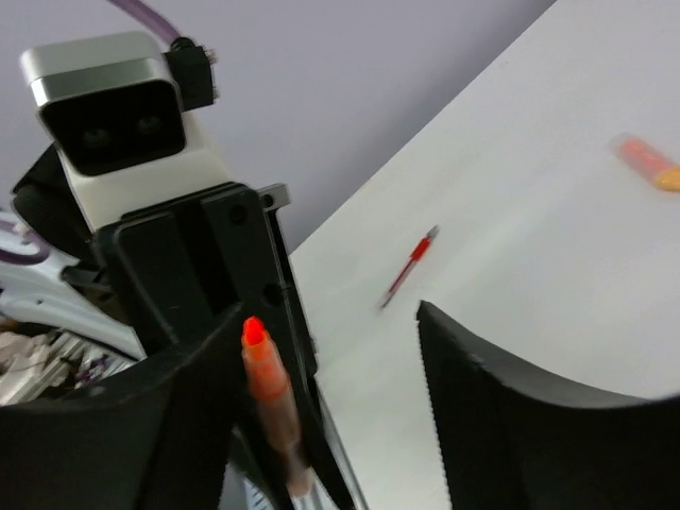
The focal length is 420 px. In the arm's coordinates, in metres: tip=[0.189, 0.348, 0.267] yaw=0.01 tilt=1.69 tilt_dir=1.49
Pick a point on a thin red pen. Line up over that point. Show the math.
Thin red pen: at (426, 241)
Going straight down, the gripper lands at: (553, 507)
Error right in the image ≈ -0.035 m
Error up in the image ≈ 0.303 m
Image right, in the arm's axes = (cos(yaw), sin(yaw)) = (cos(0.01), sin(0.01)) = (1.000, 0.010)
Image up, in the arm's axes = (-sin(yaw), cos(yaw)) = (-0.010, 1.000)
Move = error right · image right + error up · image up = -0.035 · (1.000, 0.010) + 0.303 · (-0.010, 1.000) = (-0.038, 0.303) m
Goal = tip + move = (0.189, 0.348) + (-0.038, 0.303) = (0.151, 0.651) m
Length of the move = √((-0.038)² + 0.303²) = 0.305 m
Lined up before moving (within 0.02 m)? 0.305 ≥ 0.02, so no
